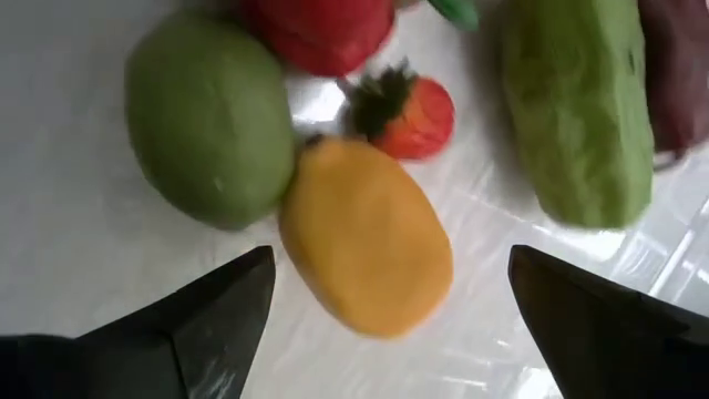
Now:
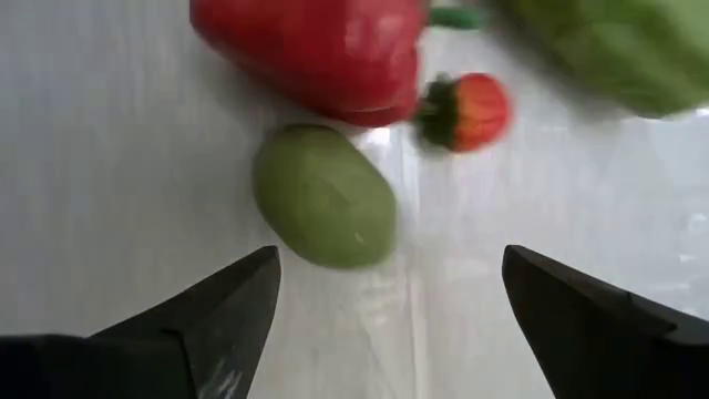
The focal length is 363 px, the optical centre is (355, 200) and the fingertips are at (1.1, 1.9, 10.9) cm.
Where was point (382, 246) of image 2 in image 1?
[246, 210]
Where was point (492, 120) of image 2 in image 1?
[429, 137]
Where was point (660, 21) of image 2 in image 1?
[609, 140]
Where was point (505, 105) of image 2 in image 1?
[448, 132]
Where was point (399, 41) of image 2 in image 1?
out of view
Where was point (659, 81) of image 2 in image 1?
[578, 191]
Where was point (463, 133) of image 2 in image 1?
[394, 132]
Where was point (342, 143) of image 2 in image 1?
[268, 69]
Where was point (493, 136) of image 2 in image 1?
[421, 154]
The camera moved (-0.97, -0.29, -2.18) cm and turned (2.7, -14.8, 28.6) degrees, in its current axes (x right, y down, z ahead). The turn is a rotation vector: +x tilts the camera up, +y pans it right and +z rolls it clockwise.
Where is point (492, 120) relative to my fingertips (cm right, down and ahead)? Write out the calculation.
Same point in image 1: (429, 137)
Lens distortion: small
With the camera's turn undone = (429, 137) rotated by (-2.7, 14.8, -28.6) degrees = (490, 96)
Parallax in y = 96 - 120 = -24 px
Pixels from centre = 96 - 200 = -104 px
Depth = (focal length * move down - pixels from centre * move ahead) / parallax = (363 * (-0.29) - (-104) * (-2.18)) / (-24) = (-105.27 - 226.72) / (-24) = -331.99 / (-24) = 13.8 cm
Right of the camera = (x - centre x) * depth / focal length = (492 - 355) * 13.8 / 363 = 5.2 cm
Down from the camera = (y - centre y) * depth / focal length = (120 - 200) * 13.8 / 363 = -3.0 cm
From the fingertips = (right, down, depth) - fingertips = (5.2, -3.0, 13.8) - (1.1, 1.9, 10.9) = (4.1, -4.9, 2.9) cm
Would the fingertips close on that exact spot? no
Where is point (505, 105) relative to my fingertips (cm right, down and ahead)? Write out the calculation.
Same point in image 1: (448, 132)
Lens distortion: small
With the camera's turn undone = (448, 132) rotated by (-2.7, 14.8, -28.6) degrees = (506, 80)
Parallax in y = 80 - 105 = -25 px
Pixels from centre = 80 - 200 = -120 px
Depth = (focal length * move down - pixels from centre * move ahead) / parallax = (363 * (-0.29) - (-120) * (-2.18)) / (-25) = (-105.27 - 261.6) / (-25) = -366.87 / (-25) = 14.7 cm
Right of the camera = (x - centre x) * depth / focal length = (505 - 355) * 14.7 / 363 = 6.1 cm
Down from the camera = (y - centre y) * depth / focal length = (105 - 200) * 14.7 / 363 = -3.8 cm
From the fingertips = (right, down, depth) - fingertips = (6.1, -3.8, 14.7) - (1.1, 1.9, 10.9) = (5.0, -5.7, 3.8) cm
Would the fingertips close on that exact spot? no
